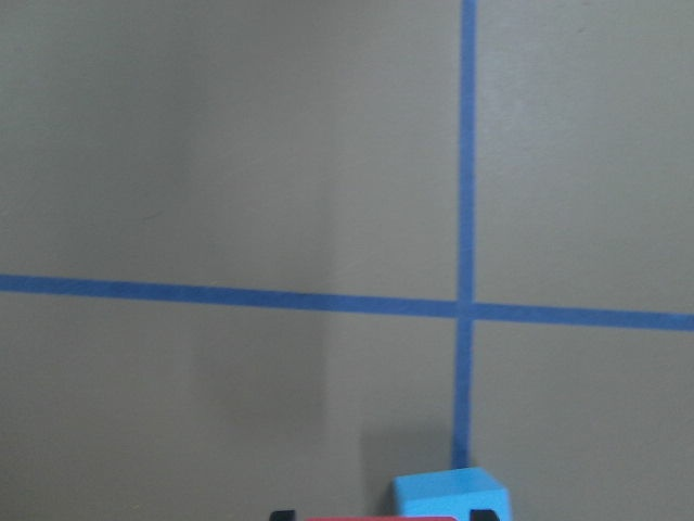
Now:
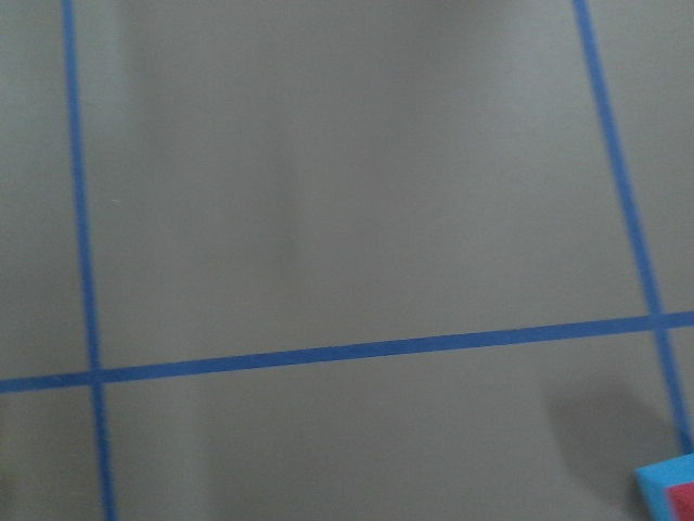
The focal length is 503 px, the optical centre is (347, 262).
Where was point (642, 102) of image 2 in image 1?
[496, 75]
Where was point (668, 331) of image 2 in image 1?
[473, 322]
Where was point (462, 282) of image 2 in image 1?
[260, 226]
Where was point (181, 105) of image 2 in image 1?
out of view
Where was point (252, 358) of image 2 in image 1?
out of view
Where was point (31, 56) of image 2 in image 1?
out of view
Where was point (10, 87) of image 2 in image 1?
out of view
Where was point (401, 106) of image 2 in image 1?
[240, 23]
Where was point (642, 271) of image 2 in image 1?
[458, 252]
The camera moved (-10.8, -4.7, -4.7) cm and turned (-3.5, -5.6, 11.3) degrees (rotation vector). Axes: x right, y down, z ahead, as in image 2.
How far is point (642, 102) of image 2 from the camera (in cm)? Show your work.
In image 1: (496, 75)
Lens distortion: small
Without the rotation = (496, 75) rotated by (3.5, 5.6, -11.3) degrees = (510, 0)
Parallax in x = 510 - 642 = -132 px
Pixels from centre = 510 - 347 = 163 px
Depth = (focal length * move right - pixels from centre * move ahead) / parallax = (503 * (-10.8) - 163 * (-4.7)) / (-132) = (-5432.4 - (-766.1)) / (-132) = -4666.3 / (-132) = 35.4 cm
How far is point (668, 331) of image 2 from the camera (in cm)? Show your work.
In image 1: (473, 322)
Lens distortion: small
Without the rotation = (473, 322) rotated by (3.5, 5.6, -11.3) degrees = (532, 261)
Parallax in x = 532 - 668 = -136 px
Pixels from centre = 532 - 347 = 185 px
Depth = (focal length * move right - pixels from centre * move ahead) / parallax = (503 * (-10.8) - 185 * (-4.7)) / (-136) = (-5432.4 - (-869.5)) / (-136) = -4562.9 / (-136) = 33.6 cm
